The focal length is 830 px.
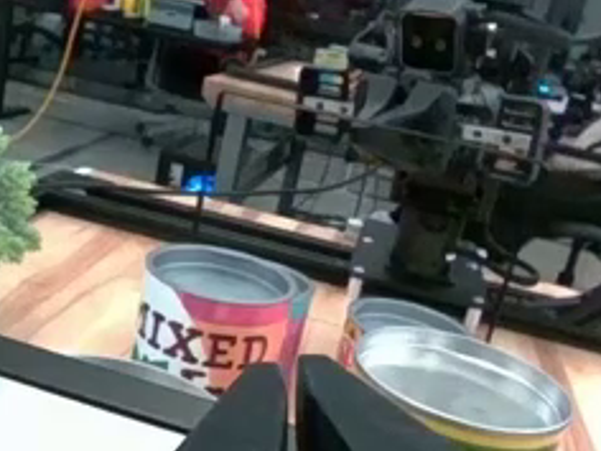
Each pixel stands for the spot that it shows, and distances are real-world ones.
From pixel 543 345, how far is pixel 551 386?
0.49 meters

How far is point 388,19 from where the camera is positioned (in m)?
0.62

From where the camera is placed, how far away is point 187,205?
34.47 inches

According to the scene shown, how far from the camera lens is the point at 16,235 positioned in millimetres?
483

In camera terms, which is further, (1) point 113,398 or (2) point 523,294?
(2) point 523,294

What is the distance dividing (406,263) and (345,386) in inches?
27.01

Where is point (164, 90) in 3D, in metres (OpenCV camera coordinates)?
(-0.721, -0.702, 4.277)

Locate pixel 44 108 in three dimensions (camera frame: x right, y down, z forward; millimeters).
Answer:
(-1338, -610, 4194)

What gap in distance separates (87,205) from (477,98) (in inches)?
16.00

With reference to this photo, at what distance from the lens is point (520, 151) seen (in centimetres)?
56.8

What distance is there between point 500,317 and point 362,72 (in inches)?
10.91

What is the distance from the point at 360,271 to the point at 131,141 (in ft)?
11.79

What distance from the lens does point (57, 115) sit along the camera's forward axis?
4405 millimetres

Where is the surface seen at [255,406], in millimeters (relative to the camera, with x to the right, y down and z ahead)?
(-5, 19, 87)

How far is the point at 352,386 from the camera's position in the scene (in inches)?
3.75

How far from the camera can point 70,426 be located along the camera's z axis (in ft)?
0.63

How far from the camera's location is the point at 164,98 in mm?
4342

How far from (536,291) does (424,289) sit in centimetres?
13.9

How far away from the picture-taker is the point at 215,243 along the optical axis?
80.0 cm
